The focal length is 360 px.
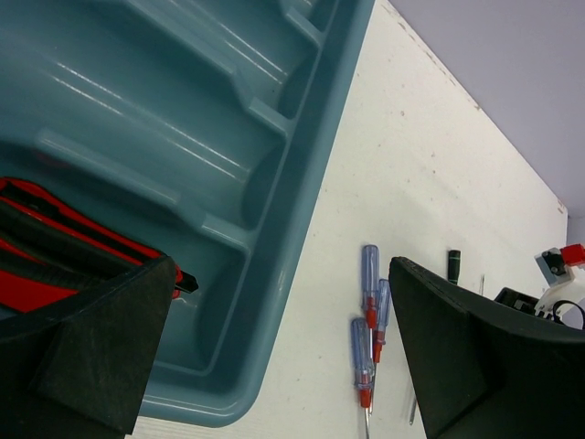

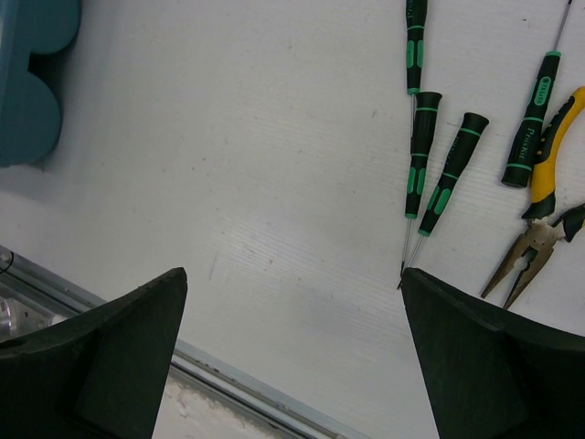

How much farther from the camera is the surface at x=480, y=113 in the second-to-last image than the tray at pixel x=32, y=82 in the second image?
310 millimeters

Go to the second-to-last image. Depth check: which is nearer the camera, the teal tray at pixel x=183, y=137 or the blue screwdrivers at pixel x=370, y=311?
the teal tray

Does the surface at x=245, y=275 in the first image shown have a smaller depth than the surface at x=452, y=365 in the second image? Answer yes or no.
no

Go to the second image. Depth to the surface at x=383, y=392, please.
303 millimeters

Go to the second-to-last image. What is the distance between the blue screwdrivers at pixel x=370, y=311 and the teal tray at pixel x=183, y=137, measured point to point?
291 millimeters

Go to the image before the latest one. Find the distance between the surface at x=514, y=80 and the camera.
610 millimeters

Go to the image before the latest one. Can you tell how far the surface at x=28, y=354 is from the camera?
69 millimeters

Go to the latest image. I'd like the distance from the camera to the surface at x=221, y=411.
348 millimeters

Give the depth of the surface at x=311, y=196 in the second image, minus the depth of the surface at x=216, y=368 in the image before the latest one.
50 millimeters

